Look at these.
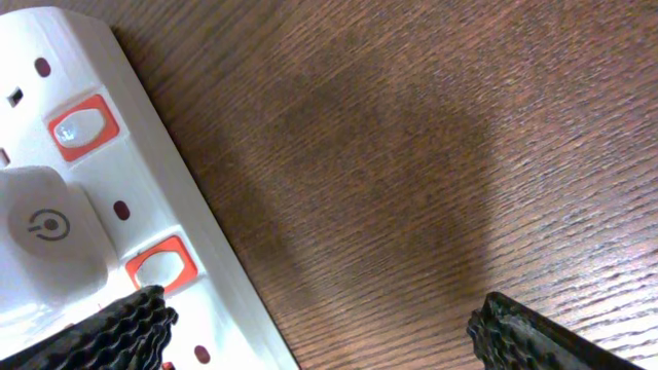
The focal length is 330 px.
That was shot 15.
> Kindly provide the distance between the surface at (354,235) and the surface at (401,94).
0.049 meters.
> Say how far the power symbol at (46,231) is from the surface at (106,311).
0.036 meters.
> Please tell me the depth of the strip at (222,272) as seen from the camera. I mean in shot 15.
0.118 meters.
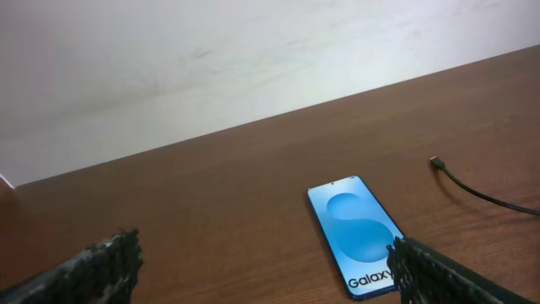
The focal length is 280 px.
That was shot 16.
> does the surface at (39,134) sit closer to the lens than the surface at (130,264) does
No.
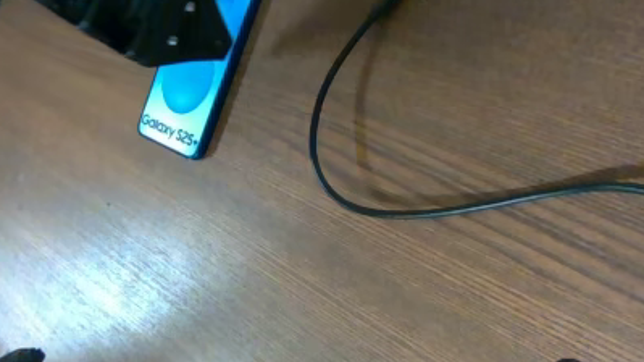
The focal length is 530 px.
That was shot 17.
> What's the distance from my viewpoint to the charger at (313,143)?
0.318 meters.
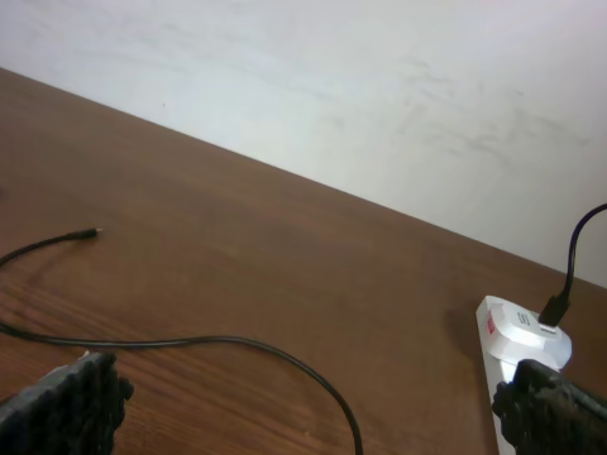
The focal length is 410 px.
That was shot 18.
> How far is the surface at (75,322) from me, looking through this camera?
0.299 meters.
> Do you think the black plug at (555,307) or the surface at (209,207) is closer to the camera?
The black plug at (555,307).
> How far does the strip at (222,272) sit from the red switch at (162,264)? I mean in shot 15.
0.020 meters.
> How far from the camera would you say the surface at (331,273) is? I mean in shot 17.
0.318 meters.
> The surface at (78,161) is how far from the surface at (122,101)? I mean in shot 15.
0.025 meters.
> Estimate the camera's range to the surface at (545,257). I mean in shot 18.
0.608 meters.
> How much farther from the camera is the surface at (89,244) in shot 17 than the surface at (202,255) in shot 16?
0.110 meters.
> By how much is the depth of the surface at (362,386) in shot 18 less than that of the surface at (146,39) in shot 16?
0.220 meters.
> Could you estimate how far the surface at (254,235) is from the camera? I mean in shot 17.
0.351 meters.
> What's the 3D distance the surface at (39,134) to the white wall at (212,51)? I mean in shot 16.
0.435 meters.
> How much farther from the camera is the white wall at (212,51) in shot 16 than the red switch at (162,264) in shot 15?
0.450 meters.
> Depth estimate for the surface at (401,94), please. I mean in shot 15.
0.102 meters.
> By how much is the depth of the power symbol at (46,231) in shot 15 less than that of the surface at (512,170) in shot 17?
0.183 meters.
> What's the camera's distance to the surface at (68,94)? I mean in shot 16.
0.573 meters.
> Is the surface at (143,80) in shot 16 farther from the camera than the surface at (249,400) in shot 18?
Yes.
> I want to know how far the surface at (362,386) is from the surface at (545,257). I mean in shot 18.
0.439 meters.
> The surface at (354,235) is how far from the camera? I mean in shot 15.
0.114 meters.
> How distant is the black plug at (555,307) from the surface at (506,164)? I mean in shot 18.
0.277 meters.
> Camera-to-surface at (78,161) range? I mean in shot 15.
0.112 meters.
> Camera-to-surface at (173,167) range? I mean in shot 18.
0.553 meters.
